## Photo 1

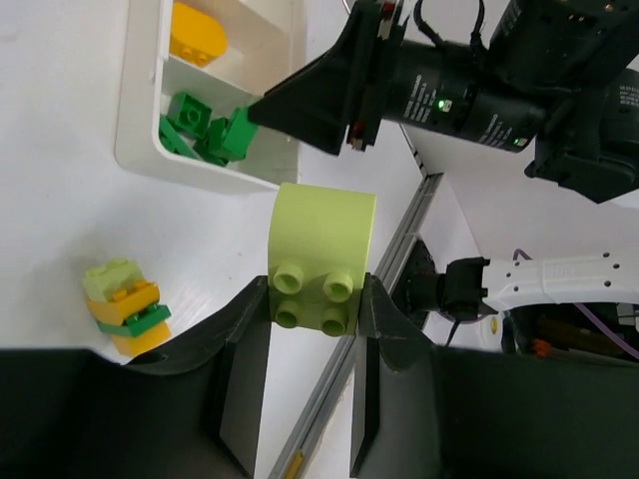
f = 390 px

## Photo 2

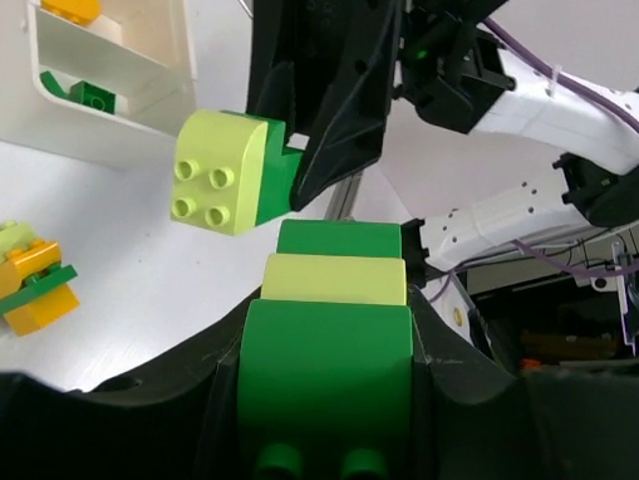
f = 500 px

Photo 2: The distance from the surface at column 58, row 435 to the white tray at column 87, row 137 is 39.4 centimeters.
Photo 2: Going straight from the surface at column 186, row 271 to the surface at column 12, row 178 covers 17.0 centimeters.
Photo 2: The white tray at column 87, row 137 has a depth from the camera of 39.5 centimeters.
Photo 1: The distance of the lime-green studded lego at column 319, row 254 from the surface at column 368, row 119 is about 17.1 centimeters.
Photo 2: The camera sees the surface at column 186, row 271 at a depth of 50.1 centimeters.
